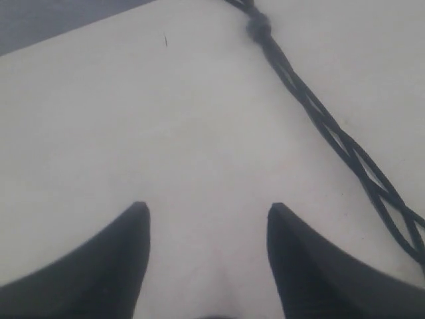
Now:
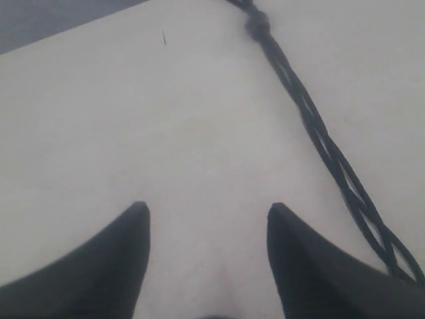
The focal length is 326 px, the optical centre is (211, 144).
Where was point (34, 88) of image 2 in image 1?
[36, 88]
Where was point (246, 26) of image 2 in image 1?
[247, 28]
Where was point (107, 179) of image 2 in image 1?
[107, 179]
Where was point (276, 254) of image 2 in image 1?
on the gripper
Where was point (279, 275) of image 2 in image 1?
on the gripper
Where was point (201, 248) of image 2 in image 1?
[202, 249]
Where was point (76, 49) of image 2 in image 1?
[78, 50]
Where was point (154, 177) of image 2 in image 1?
[155, 177]
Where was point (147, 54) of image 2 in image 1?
[149, 55]
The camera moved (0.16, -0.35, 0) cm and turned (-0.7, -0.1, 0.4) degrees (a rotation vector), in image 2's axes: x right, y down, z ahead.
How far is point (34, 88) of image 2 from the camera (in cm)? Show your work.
Same point in image 1: (36, 88)
Lens distortion: small
Without the rotation = (36, 88) rotated by (0.7, 0.1, -0.4) degrees = (36, 85)
Shift in y = 85 - 88 = -3 px, too small to triangulate
Depth ≈ 41.5 cm
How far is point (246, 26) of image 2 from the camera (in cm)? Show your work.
Same point in image 1: (247, 28)
Lens distortion: small
Without the rotation = (247, 28) rotated by (0.7, 0.1, -0.4) degrees = (247, 23)
Shift in y = 23 - 26 = -3 px, too small to triangulate
Depth ≈ 42.7 cm
